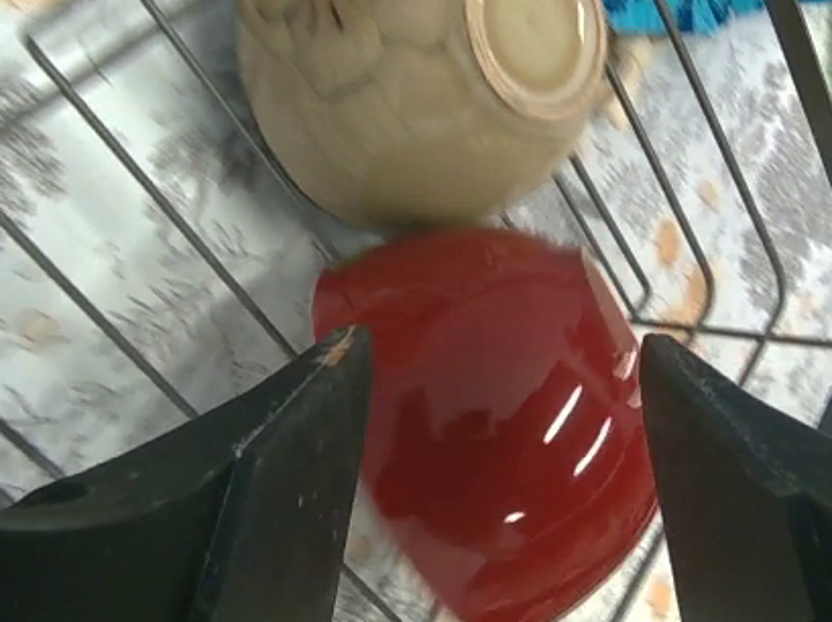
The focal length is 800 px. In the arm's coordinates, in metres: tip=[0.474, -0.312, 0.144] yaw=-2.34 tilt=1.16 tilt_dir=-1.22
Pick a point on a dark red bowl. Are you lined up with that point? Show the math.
Dark red bowl: pixel (507, 458)
Spot straight below the gripper: (396, 345)
Gap right in the picture ≈ 0.016 m
Gap up in the picture ≈ -0.024 m
Picture right, in the arm's axes = (cos(yaw), sin(yaw)) = (cos(-2.34), sin(-2.34)) = (-0.696, -0.718)
Picture up, in the arm's axes = (-sin(yaw), cos(yaw)) = (0.718, -0.696)
Move = gap right × picture right + gap up × picture up = 0.016 × (-0.696, -0.718) + (-0.024) × (0.718, -0.696) = (-0.028, 0.005) m
Target = tip + move = (0.474, -0.312) + (-0.028, 0.005) = (0.446, -0.307) m
Length of the move = √((-0.028)² + 0.005²) = 0.028 m
Lined up (within 0.02 m)? 0.028 ≥ 0.02, so no
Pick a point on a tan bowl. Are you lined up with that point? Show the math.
Tan bowl: pixel (426, 33)
Spot straight below the gripper: (396, 345)
Gap right in the picture ≈ 0.007 m
Gap up in the picture ≈ 0.072 m
Picture right, in the arm's axes = (cos(yaw), sin(yaw)) = (cos(-2.34), sin(-2.34)) = (-0.696, -0.718)
Picture up, in the arm's axes = (-sin(yaw), cos(yaw)) = (0.718, -0.696)
Move = gap right × picture right + gap up × picture up = 0.007 × (-0.696, -0.718) + 0.072 × (0.718, -0.696) = (0.047, -0.055) m
Target = tip + move = (0.474, -0.312) + (0.047, -0.055) = (0.521, -0.367) m
Length of the move = √(0.047² + (-0.055)²) = 0.072 m
Lined up (within 0.02 m)? 0.072 ≥ 0.02, so no
